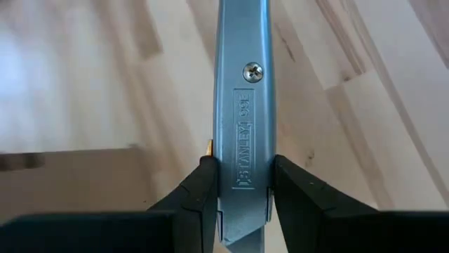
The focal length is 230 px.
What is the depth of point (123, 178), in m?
0.214
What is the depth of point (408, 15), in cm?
18.9
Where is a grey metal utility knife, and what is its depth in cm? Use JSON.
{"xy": [245, 105], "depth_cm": 10.0}
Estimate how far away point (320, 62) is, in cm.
20.7
